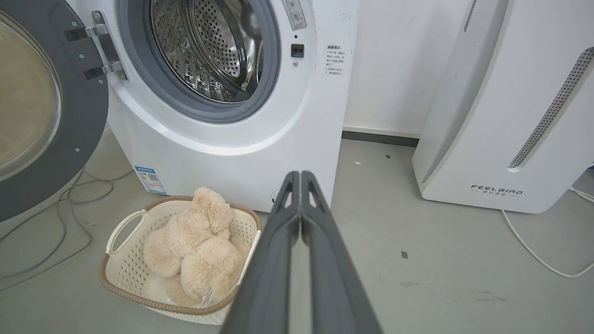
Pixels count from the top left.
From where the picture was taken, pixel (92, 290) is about 53.3 centimetres away.
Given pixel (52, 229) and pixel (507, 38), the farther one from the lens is pixel (52, 229).
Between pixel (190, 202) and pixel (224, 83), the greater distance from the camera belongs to pixel (224, 83).
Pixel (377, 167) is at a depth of 89.7 centimetres.
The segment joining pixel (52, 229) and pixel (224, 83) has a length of 72.6 centimetres.
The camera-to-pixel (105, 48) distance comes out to 46.3 centimetres.
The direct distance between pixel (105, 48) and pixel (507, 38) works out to 81.6 centimetres.
